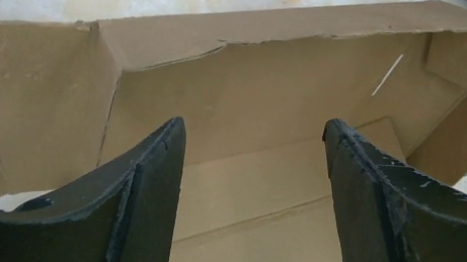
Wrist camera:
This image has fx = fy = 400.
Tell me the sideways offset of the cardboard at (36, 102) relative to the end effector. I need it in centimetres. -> 12.6 cm left
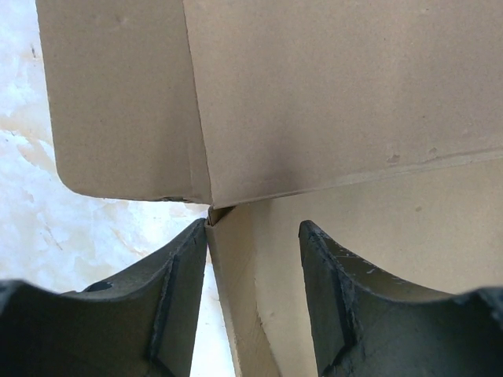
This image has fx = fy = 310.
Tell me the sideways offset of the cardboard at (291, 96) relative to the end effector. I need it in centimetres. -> 1.2 cm right
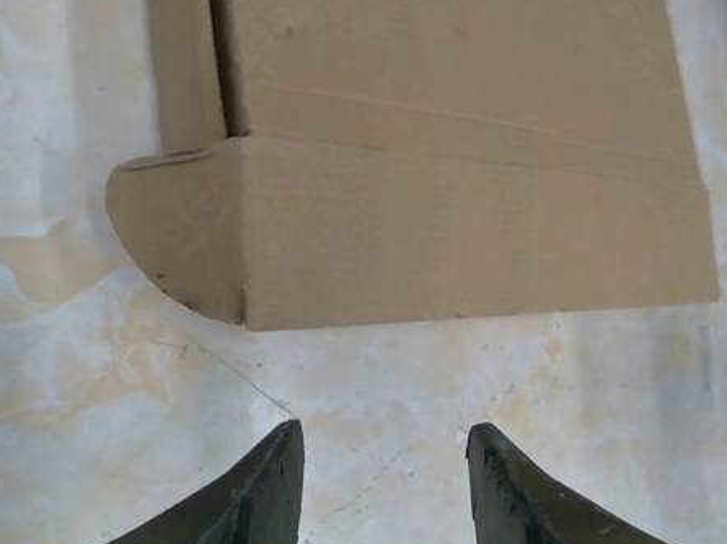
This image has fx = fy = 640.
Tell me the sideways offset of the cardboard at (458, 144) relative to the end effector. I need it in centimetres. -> 2.4 cm right
